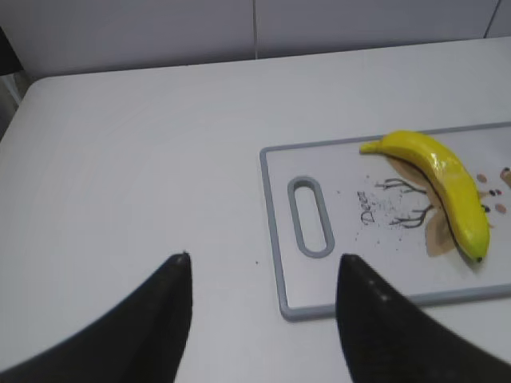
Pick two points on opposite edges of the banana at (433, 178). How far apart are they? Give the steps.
Real span ≈ 16.3 cm
Opposite edges: (387, 134), (489, 232)
Apparent span = sqrt((489 - 387)^2 + (232 - 134)^2) = 141 px
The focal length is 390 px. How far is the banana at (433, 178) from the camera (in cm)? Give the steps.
Depth = focal length * real span / apparent span = 390 * 16.3 / 141 = 45.1 cm
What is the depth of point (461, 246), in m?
0.406
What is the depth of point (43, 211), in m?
0.484
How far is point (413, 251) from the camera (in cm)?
41.7
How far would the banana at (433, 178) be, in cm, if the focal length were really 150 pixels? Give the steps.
Depth = focal length * real span / apparent span = 150 * 16.3 / 141 = 17.3 cm
